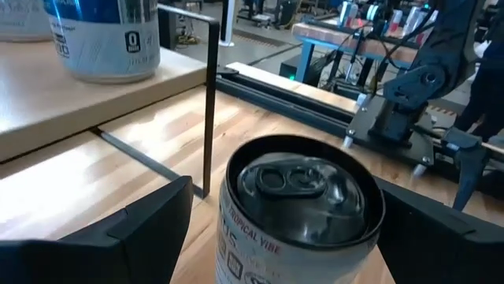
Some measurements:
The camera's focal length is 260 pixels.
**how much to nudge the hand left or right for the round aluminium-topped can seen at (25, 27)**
Left by 17.7 cm

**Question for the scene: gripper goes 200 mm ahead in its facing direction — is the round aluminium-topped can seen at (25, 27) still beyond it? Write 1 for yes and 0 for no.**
0

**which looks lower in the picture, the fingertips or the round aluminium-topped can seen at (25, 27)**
The fingertips

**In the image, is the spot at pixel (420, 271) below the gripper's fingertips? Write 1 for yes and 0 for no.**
1

